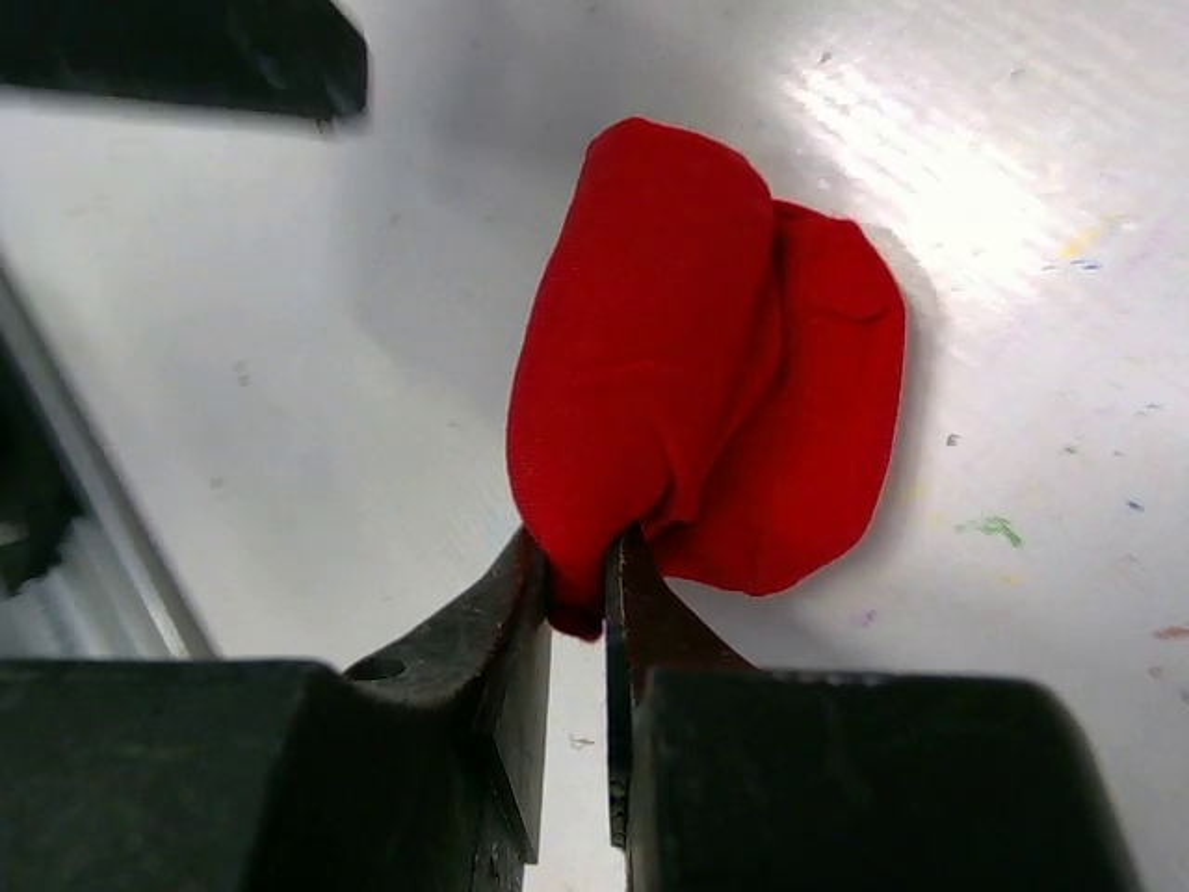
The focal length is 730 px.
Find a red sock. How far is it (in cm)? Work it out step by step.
Location: (697, 354)
Edge pixels: (521, 353), (890, 454)
Apparent span = √((890 - 521)² + (454 - 353)²) = 383 px
True span ≈ 6.7 cm
Distance = focal length × true span / apparent span = 730 × 6.7 / 383 = 12.8 cm
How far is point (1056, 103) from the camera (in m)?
0.123
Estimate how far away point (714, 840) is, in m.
0.029
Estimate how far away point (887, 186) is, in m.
0.138
